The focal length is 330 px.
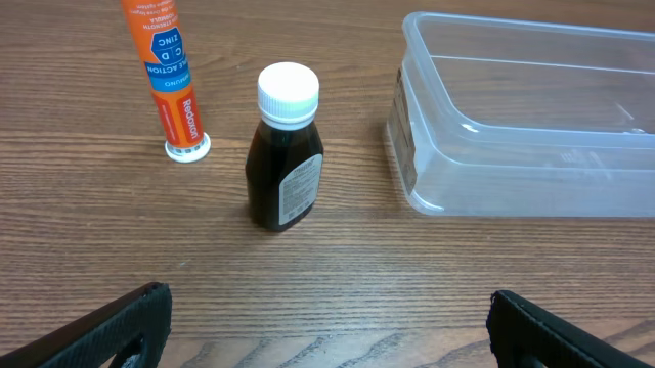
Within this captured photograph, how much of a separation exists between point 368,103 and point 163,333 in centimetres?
28.4

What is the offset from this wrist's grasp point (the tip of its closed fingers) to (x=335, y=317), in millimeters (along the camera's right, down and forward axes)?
(4, 47, 106)

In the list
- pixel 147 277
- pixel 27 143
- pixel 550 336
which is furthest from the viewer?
pixel 27 143

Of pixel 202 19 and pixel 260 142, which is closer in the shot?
pixel 260 142

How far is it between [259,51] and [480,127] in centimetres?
27.2

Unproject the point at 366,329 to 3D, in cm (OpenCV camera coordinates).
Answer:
(2.2, 8.7, 19.9)

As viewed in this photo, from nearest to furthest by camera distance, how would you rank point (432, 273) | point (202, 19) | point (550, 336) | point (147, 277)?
point (550, 336) → point (147, 277) → point (432, 273) → point (202, 19)

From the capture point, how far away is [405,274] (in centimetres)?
22.5

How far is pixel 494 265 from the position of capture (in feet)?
0.78

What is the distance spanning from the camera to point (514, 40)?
266 mm

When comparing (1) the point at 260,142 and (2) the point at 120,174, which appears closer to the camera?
(1) the point at 260,142

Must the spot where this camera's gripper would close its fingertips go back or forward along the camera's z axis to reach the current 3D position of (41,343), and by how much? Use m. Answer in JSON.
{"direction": "back", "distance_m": 0.036}

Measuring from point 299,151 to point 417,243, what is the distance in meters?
0.12

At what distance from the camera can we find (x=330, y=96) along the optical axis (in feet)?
1.09

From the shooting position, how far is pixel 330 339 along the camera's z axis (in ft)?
0.63

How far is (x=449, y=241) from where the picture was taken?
0.805 feet

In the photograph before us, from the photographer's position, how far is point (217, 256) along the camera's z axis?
0.707ft

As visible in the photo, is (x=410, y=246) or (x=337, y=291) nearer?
(x=337, y=291)

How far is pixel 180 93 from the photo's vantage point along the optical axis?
215mm

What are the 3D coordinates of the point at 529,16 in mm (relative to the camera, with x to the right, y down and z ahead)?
(317, -268, 522)

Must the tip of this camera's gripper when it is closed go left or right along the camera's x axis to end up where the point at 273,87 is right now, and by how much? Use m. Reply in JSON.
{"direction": "left", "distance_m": 0.025}

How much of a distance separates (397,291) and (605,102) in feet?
0.96

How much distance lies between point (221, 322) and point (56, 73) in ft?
0.94

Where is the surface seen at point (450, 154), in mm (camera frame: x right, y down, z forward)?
(72, -18, 198)

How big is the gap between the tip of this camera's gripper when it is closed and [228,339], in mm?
119

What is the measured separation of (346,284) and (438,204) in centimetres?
9.1

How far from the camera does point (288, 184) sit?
19.1cm
